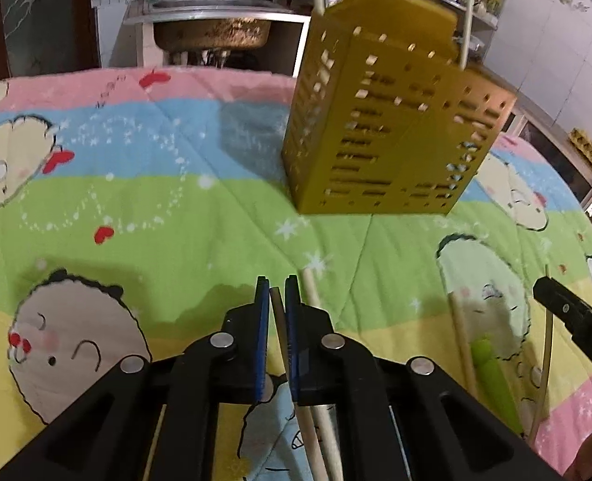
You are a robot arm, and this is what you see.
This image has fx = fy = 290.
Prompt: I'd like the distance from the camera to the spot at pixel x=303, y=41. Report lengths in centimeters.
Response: It's roughly 85.3 cm from the lens.

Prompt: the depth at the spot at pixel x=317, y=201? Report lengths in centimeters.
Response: Roughly 19.9 cm.

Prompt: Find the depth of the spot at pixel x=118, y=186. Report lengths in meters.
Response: Roughly 0.179 m.

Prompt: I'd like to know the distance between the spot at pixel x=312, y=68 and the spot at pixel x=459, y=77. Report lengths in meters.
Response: Straight line: 0.094 m.

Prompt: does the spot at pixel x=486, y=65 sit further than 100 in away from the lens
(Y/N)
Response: N

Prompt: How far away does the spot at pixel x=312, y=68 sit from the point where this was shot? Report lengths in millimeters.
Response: Somewhere near 159 mm.

